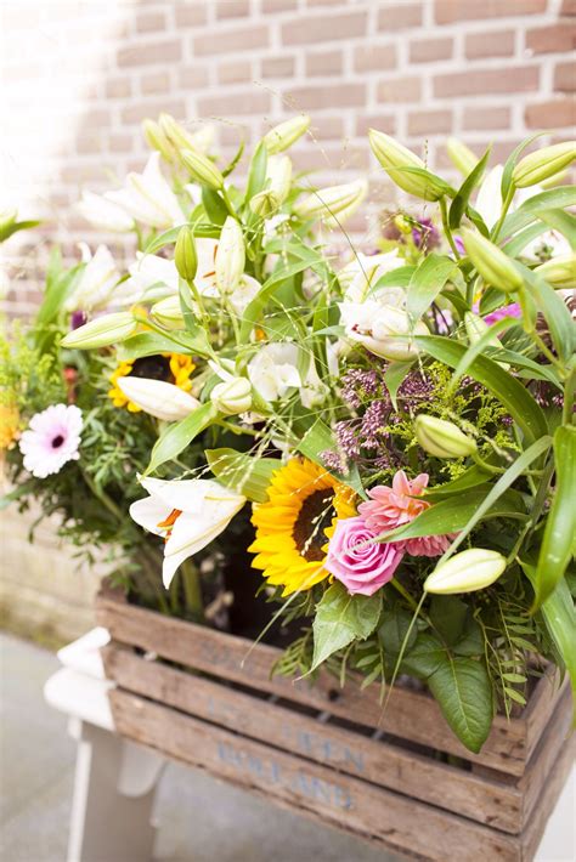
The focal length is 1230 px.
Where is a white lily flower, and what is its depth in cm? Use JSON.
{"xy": [185, 516], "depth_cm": 123.9}
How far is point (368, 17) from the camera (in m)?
2.364
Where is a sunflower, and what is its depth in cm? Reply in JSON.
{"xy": [298, 525], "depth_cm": 126.7}
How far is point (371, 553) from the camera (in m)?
1.159
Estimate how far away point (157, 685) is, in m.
1.602
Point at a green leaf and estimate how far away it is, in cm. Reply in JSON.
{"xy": [458, 514], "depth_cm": 113.1}
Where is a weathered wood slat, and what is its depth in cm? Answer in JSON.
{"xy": [320, 696], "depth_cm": 143.2}
